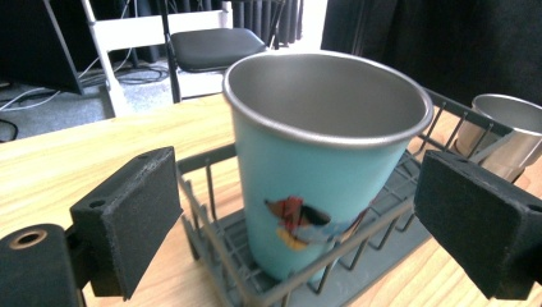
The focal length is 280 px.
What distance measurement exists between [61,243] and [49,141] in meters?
0.35

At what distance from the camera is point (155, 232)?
7.8cm

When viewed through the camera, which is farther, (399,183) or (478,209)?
(399,183)

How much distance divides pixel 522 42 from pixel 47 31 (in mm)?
1848

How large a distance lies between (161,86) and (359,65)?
1.80m

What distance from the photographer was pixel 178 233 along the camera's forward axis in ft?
0.79

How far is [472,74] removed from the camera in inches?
43.25

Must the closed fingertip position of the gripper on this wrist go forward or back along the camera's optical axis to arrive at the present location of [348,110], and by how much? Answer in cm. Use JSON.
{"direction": "forward", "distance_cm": 3.8}

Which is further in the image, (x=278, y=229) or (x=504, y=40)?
(x=504, y=40)

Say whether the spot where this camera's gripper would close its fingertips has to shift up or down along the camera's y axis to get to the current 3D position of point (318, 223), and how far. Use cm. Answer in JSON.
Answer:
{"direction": "down", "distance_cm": 2.2}

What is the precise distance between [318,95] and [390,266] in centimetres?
14.6

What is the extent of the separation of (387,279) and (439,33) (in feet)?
4.32

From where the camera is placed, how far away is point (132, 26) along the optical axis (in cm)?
147.1

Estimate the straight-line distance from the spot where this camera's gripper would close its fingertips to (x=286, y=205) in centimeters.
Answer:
1.4

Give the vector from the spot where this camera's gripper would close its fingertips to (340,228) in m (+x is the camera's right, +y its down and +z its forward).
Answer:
(0.022, 0.026, 0.011)

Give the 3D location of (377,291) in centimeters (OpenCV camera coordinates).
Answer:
(8.2, 10.5, 21.1)

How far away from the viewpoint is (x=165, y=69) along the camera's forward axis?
1.92 metres

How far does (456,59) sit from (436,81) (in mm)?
117

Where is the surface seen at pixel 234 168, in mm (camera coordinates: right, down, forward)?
(-41, 16, 309)

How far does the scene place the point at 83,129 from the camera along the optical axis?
0.35 m

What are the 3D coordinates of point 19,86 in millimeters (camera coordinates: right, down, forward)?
(-1494, -401, 1638)

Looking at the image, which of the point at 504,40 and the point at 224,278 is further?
the point at 504,40

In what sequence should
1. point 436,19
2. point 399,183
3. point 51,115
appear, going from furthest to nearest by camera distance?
1. point 51,115
2. point 436,19
3. point 399,183

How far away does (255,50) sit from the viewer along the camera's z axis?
3.501 feet

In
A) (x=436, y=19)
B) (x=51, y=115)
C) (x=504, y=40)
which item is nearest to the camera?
(x=504, y=40)

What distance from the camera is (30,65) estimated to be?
1.35 metres

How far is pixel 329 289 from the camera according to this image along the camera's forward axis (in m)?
0.19
